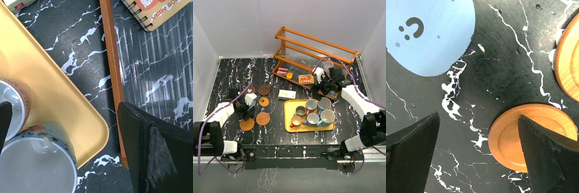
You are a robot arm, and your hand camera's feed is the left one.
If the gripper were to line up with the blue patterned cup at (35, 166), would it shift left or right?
left
